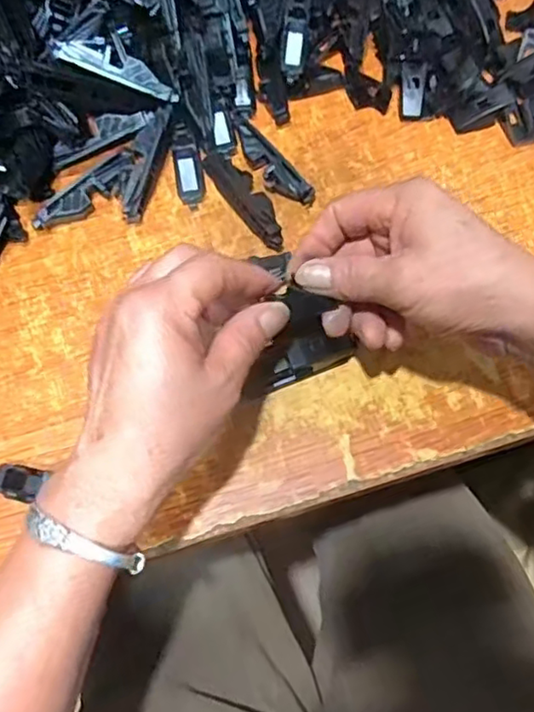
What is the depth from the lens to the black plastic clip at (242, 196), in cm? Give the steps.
Opposite edges: (207, 152), (283, 249)
True size across the view: about 8.1 cm
Size in pixels = sqrt((283 - 207)^2 + (249 - 152)^2) = 123 px
Focal length: about 630 px
Distance from the camera = focal length * true size / size in pixels = 630 * 8.1 / 123 = 41.5 cm
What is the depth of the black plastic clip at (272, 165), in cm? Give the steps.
Opposite edges: (234, 119), (313, 202)
True size across the view: about 7.7 cm
Size in pixels = sqrt((313 - 234)^2 + (202 - 119)^2) = 115 px
Distance from the camera = focal length * true size / size in pixels = 630 * 7.7 / 115 = 42.2 cm
